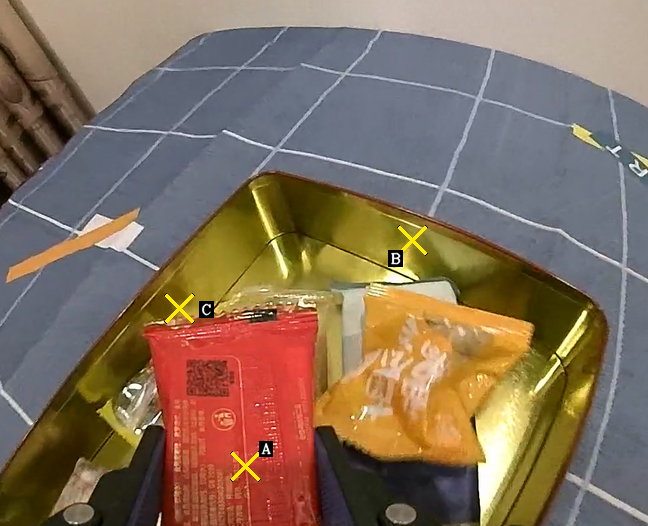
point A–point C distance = 105 mm
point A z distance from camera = 96 mm
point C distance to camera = 184 mm
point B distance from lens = 180 mm
